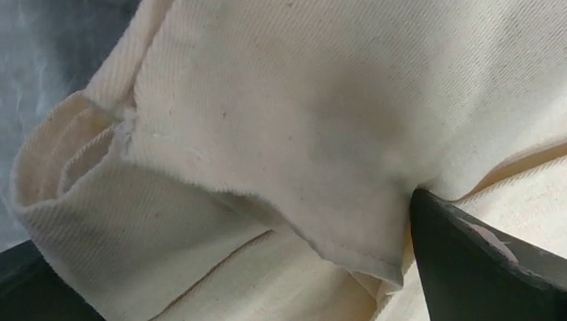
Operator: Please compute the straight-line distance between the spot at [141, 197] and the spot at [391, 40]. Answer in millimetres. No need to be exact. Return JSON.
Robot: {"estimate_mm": 78}
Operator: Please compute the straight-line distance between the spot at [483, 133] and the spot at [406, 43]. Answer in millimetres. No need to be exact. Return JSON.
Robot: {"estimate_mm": 48}
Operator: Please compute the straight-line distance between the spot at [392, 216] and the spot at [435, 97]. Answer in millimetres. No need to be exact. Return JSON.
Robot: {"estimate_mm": 39}
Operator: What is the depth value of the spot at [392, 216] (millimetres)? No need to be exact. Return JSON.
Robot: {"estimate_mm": 150}
